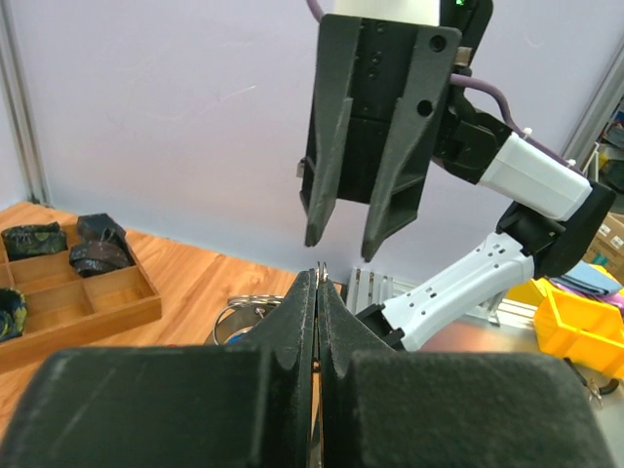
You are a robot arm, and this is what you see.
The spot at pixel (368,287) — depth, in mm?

Roughly 789 millimeters.

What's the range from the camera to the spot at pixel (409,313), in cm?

Roughly 47.2 centimeters.

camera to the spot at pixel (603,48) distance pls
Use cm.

Roughly 55.7 centimeters.

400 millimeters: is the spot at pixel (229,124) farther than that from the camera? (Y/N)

Y.

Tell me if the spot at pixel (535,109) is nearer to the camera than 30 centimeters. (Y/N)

N.

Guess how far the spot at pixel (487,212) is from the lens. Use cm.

Roughly 72.9 centimeters.

